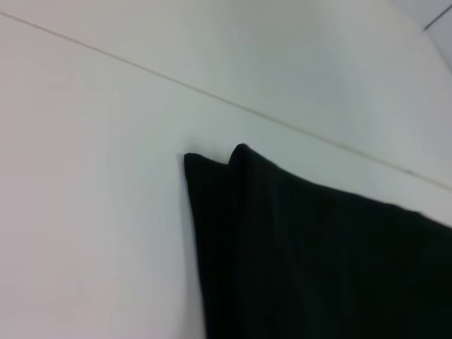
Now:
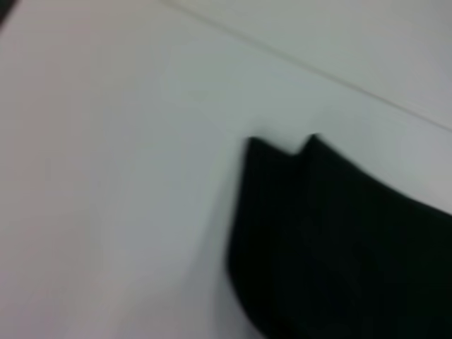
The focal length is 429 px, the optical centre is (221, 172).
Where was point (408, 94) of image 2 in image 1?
[201, 67]
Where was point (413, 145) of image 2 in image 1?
[206, 117]
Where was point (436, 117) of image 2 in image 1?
[230, 90]
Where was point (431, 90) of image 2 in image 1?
[226, 64]
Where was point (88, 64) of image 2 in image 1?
out of view
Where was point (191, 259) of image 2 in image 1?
out of view
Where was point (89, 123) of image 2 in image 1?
out of view
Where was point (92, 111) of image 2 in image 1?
out of view
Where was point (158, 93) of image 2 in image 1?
out of view
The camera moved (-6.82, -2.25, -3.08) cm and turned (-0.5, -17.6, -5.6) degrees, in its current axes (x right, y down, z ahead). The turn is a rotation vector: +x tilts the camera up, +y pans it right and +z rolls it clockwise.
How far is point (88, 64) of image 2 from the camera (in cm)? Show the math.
Same point in image 1: out of view, so can't triangulate
Depth: about 29.3 cm
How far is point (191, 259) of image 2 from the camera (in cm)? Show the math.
Same point in image 1: out of view, so can't triangulate
Depth: about 26.1 cm
